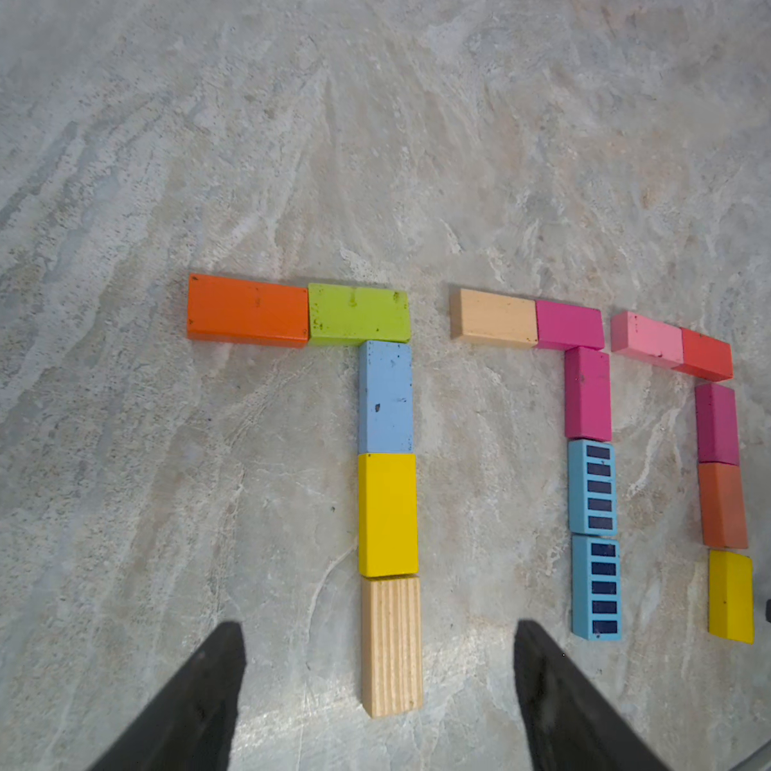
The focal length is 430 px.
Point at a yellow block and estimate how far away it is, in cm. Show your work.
Position in the image: (387, 469)
Opposite edges: (359, 515), (416, 515)
Size in pixels = 416 - 359 = 57 px
Actual size ≈ 3.2 cm
Depth = focal length × actual size / size in pixels = 430 × 3.2 / 57 = 24.1 cm
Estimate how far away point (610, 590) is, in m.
0.28
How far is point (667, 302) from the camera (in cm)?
37.1
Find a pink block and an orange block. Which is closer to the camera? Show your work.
Pink block: at (589, 394), depth ≈ 30.0 cm
Orange block: at (238, 311), depth ≈ 22.4 cm
Compare the depths: 22.4 < 30.0
Answer: orange block
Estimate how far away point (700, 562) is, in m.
0.33
